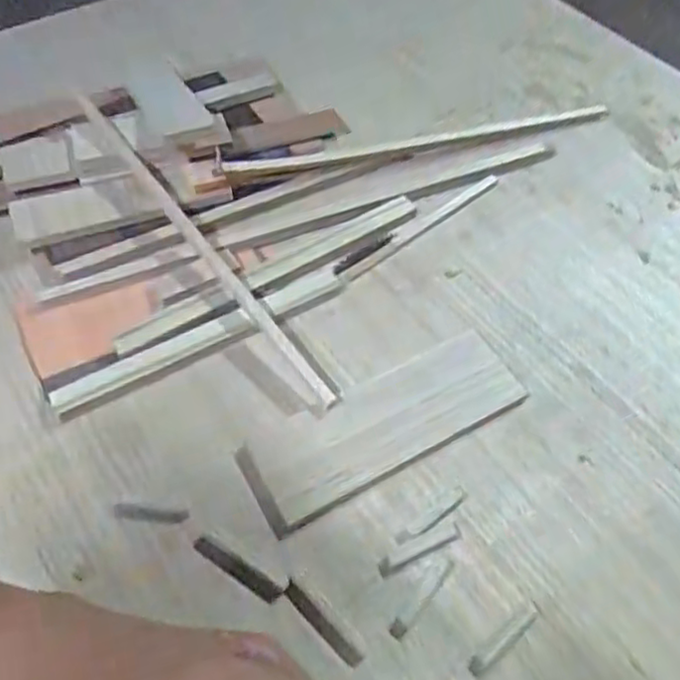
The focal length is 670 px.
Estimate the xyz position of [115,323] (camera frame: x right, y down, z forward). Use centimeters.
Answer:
(-25.3, -1.9, 76.6)

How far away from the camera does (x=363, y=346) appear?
0.750m

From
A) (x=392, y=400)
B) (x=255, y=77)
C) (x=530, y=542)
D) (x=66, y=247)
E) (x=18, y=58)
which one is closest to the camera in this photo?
(x=530, y=542)

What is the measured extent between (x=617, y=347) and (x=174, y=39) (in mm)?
827

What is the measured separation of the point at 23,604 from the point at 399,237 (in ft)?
2.159

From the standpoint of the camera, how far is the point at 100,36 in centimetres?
106.4

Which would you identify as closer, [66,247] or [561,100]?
[66,247]

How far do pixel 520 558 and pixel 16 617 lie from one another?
47.9 cm

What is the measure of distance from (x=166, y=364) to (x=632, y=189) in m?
0.665

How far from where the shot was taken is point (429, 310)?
0.783 m

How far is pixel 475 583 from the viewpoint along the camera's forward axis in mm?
620

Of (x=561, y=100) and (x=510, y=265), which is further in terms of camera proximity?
(x=561, y=100)

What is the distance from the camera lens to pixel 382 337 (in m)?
0.761

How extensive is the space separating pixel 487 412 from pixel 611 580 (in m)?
0.194

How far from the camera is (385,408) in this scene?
705 mm

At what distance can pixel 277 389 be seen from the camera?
28.16 inches

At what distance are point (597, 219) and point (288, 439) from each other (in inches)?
20.58

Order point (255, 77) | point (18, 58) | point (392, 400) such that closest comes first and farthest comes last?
point (392, 400)
point (255, 77)
point (18, 58)

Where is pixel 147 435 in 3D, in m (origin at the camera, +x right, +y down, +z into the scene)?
(-0.194, 0.096, 0.689)

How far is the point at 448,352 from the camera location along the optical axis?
750 millimetres

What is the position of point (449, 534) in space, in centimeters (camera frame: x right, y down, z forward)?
(10.4, 18.5, 64.4)

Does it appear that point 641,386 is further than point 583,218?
No

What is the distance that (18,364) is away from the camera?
0.734 meters
